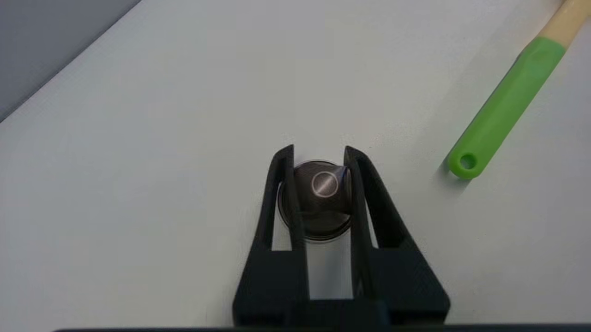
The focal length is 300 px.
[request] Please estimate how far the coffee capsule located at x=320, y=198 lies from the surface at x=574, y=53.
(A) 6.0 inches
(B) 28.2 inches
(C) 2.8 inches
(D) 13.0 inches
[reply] A
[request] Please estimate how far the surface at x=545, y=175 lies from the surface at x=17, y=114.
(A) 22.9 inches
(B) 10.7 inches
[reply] B
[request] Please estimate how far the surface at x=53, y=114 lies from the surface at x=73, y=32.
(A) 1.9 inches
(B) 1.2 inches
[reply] A
